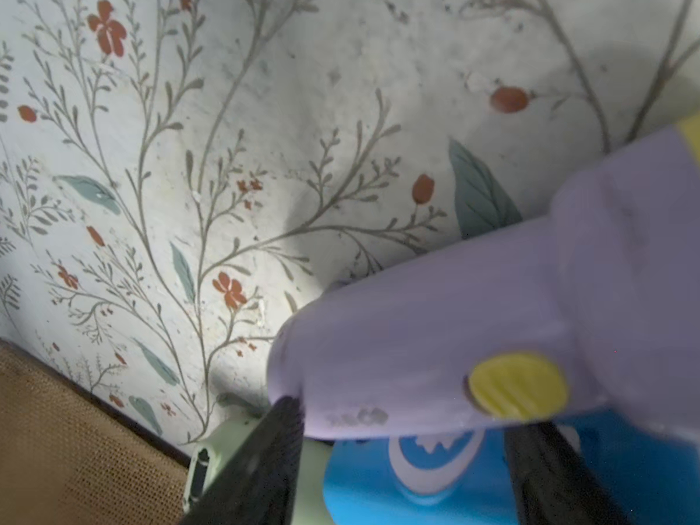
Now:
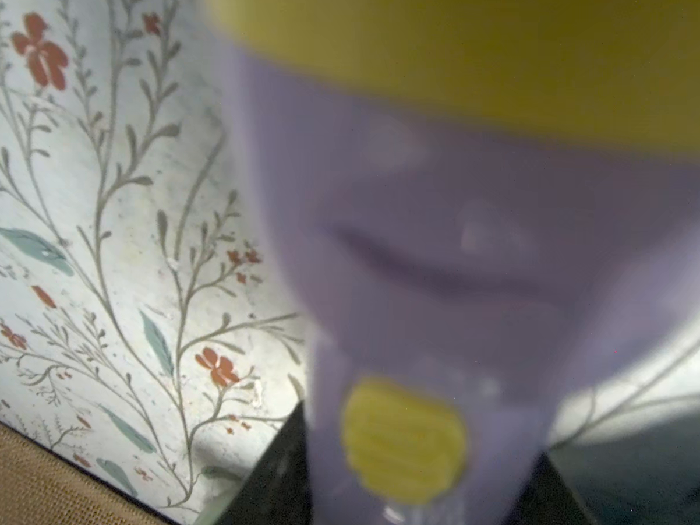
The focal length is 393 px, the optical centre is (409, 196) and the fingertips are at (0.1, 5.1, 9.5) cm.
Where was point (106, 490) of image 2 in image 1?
[131, 433]
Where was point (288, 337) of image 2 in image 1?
[283, 255]
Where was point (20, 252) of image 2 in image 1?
[80, 196]
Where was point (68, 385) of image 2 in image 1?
[109, 321]
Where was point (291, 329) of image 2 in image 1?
[285, 248]
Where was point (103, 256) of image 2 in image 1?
[143, 194]
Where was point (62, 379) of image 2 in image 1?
[105, 316]
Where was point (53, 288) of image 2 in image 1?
[103, 227]
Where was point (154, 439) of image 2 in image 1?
[178, 370]
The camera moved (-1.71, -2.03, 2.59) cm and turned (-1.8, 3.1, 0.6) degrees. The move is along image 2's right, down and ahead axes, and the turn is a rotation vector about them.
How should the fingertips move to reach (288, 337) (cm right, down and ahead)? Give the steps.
In image 1: (283, 255)
Lens distortion: small
Corrected for the turn = (283, 255) rotated by (1.8, -3.1, -0.6) degrees = (260, 245)
Disparity in y = 245 - 337 = -92 px
Pixels from centre = 245 - 196 = 49 px
Depth = (focal length * move down - pixels from centre * move ahead) / disparity = (393 * (-2.03) - 49 * 2.59) / (-92) = (-797.79 - 126.91) / (-92) = -924.7 / (-92) = 10.1 cm
Right of the camera: about -3.1 cm
Down from the camera: about 3.4 cm
From the fingertips = (right, down, depth) - fingertips = (-3.1, 3.4, 10.1) - (0.1, 5.1, 9.5) = (-3.2, -1.7, 0.6) cm
If I closed now, would that point be between the fingertips? maybe
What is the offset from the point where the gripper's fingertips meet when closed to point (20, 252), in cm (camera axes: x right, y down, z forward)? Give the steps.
In image 1: (80, 196)
Lens distortion: small
Corrected for the turn = (80, 196) rotated by (1.8, -3.1, -0.6) degrees = (42, 187)
Disparity in y = 187 - 252 = -65 px
Pixels from centre = 187 - 196 = -9 px
Depth = (focal length * move down - pixels from centre * move ahead) / disparity = (393 * (-2.03) - (-9) * 2.59) / (-65) = (-797.79 - (-23.31)) / (-65) = -774.48 / (-65) = 11.9 cm
Right of the camera = (x - centre x) * depth / focal length = (20 - 409) * 11.9 / 393 = -11.8 cm
Down from the camera = (y - centre y) * depth / focal length = (252 - 196) * 11.9 / 393 = 1.7 cm
From the fingertips = (right, down, depth) - fingertips = (-11.8, 1.7, 11.9) - (0.1, 5.1, 9.5) = (-11.9, -3.4, 2.4) cm
If I closed now, would that point be between the fingertips? no
